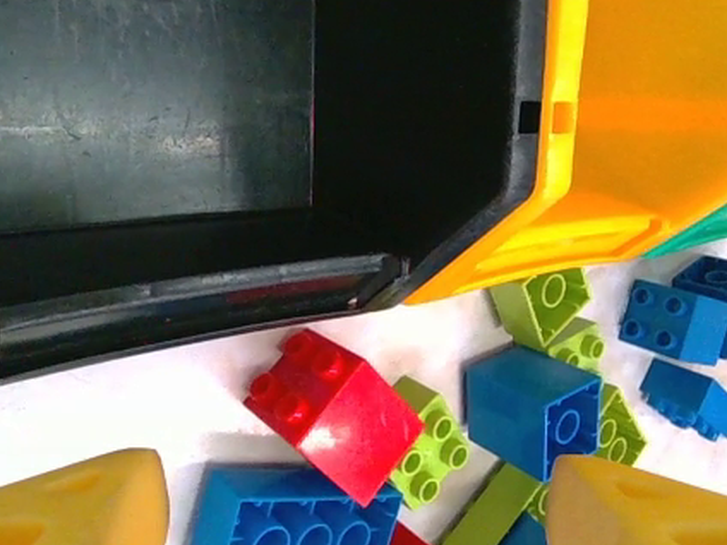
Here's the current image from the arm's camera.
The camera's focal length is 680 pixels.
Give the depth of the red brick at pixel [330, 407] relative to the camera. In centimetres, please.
The depth is 19.2 centimetres.

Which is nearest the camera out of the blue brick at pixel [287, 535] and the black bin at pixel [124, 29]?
The black bin, by the look of it.

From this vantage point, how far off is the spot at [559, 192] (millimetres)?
The spot at [559, 192] sits about 154 millimetres away.

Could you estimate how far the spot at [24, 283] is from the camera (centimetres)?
The spot at [24, 283] sits about 12.9 centimetres away.

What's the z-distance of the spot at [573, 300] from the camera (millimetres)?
265 millimetres or so.

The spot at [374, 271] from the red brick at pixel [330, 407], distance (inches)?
Just about 1.7 inches.

